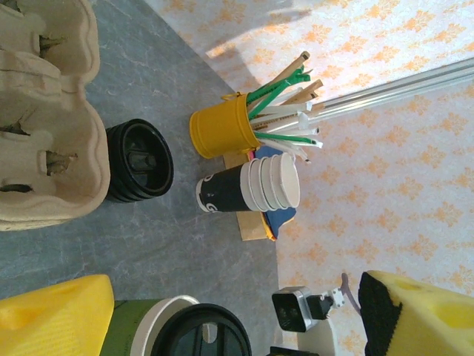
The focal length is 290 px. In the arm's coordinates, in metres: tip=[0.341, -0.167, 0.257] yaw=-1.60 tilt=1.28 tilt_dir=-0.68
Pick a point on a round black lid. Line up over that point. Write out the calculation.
Round black lid: pixel (180, 337)
Going straight down, the gripper lands: left of the picture
Offset right in the picture: about 0.121 m
Offset up in the picture: about -0.029 m
Picture right, in the arm's axes = (cos(yaw), sin(yaw)) = (cos(-1.60), sin(-1.60)) = (-0.029, -1.000)
Picture up, in the arm's axes = (-sin(yaw), cos(yaw)) = (1.000, -0.029)
Move = offset right * picture right + offset up * picture up = 0.121 * (-0.029, -1.000) + (-0.029) * (1.000, -0.029) = (-0.033, -0.120) m
Target = tip + move = (0.341, -0.167) + (-0.033, -0.120) = (0.308, -0.287) m
Length of the move = sqrt((-0.033)^2 + (-0.120)^2) = 0.124 m
Lined up before the move (within 0.02 m)? 0.124 >= 0.02, so no
